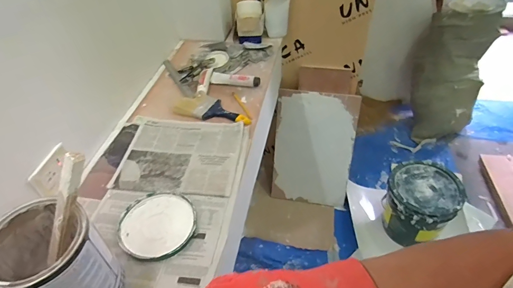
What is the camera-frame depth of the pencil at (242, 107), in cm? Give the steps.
Opposite edges: (233, 92), (251, 119)
Real size parallel to the image plane ~ 10.6 cm
Size in pixels = sqrt((251 - 233)**2 + (119 - 92)**2) = 32 px
Focal length ~ 330 px
Distance from the camera = focal length * real size / size in pixels = 330 * 10.6 / 32 = 109.3 cm
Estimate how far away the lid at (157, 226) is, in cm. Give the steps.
Opposite edges: (118, 226), (196, 226)
Real size parallel to the image plane ~ 17.7 cm
Size in pixels = 196 - 118 = 78 px
Distance from the camera = focal length * real size / size in pixels = 330 * 17.7 / 78 = 74.9 cm
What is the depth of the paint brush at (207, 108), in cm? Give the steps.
Opposite edges: (174, 104), (251, 122)
Real size parallel to the image plane ~ 24.6 cm
Size in pixels = sqrt((251 - 174)**2 + (122 - 104)**2) = 79 px
Distance from the camera = focal length * real size / size in pixels = 330 * 24.6 / 79 = 102.8 cm
